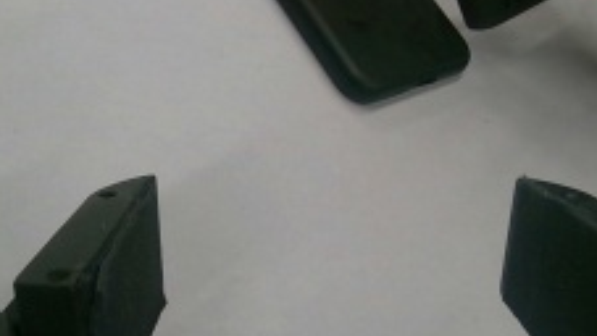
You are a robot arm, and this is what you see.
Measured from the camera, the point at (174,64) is 20.0 centimeters away.
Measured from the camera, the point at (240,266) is 17.2 centimeters away.
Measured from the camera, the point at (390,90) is 23.0 centimeters away.
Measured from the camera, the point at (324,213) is 19.6 centimeters away.
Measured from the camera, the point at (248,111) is 20.4 centimeters away.
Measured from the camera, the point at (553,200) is 9.4 centimeters away.
